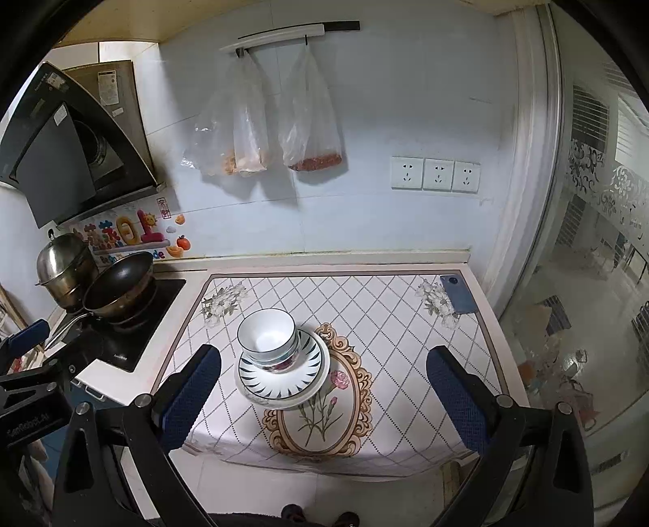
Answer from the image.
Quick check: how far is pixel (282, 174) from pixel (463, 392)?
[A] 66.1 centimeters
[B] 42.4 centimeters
[A] 66.1 centimeters
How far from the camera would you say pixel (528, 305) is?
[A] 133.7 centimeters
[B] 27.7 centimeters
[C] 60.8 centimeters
[C] 60.8 centimeters
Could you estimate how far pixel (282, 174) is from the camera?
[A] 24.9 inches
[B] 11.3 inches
[A] 24.9 inches
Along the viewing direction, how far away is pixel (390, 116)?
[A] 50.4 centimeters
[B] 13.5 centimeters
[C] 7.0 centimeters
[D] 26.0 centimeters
[A] 50.4 centimeters
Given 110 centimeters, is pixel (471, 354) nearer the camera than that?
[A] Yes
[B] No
[A] Yes
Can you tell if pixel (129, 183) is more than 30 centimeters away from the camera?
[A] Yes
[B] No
[A] Yes
